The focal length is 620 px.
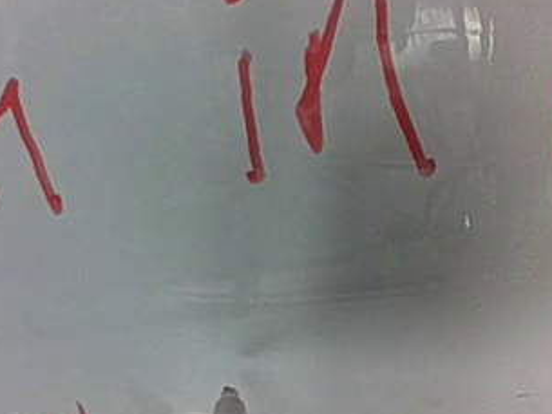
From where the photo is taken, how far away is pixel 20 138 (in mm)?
134

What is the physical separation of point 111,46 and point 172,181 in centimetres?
3.5

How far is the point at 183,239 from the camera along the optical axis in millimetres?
150

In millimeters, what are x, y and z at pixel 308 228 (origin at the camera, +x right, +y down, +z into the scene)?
(8, 5, 146)

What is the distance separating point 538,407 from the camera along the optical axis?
184 mm

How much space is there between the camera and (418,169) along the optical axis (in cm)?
13.5

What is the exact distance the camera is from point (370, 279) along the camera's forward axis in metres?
0.155

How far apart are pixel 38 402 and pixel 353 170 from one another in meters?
0.137

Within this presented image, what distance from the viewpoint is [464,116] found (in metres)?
0.127

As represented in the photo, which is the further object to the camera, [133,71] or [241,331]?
[241,331]

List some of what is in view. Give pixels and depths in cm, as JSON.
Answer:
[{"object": "whiteboard", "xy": [216, 241], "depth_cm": 14.9}]

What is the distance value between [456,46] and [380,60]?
16mm

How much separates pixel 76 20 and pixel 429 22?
0.070m

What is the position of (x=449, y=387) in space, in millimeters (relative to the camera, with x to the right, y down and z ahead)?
(53, 54, 179)

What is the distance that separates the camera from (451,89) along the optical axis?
0.406 ft

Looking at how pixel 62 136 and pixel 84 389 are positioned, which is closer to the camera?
pixel 62 136

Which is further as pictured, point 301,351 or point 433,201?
point 301,351

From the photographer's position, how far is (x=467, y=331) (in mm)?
165
